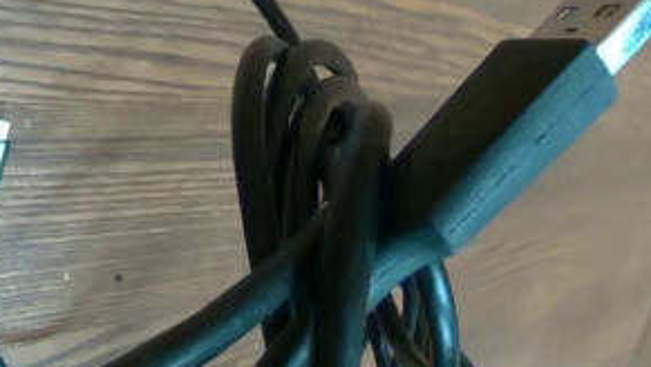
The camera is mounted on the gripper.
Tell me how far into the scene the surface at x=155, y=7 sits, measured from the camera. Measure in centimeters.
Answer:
27.6 centimeters
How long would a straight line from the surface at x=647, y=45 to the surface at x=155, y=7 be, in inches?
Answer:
18.0 inches
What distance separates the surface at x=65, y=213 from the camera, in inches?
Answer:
11.2 inches
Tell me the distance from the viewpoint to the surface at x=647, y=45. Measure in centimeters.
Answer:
59.3 centimeters
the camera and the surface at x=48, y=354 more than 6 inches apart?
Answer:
Yes
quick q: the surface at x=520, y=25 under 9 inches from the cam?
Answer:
No
